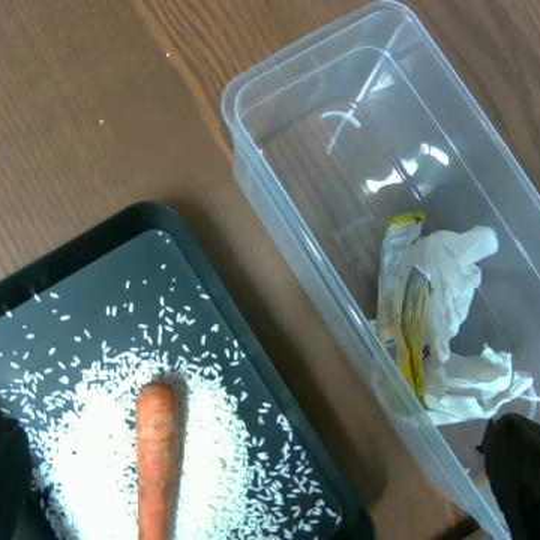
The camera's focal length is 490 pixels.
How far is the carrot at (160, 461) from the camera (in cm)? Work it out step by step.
Physical size ≈ 2.6 cm
Opposite edges: (138, 461), (179, 461)
Apparent size = 179 - 138 = 41 px
Depth = focal length * physical size / apparent size = 490 * 2.6 / 41 = 31.1 cm
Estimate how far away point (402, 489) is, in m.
0.348
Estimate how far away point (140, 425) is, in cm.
31.5
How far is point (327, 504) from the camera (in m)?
0.340
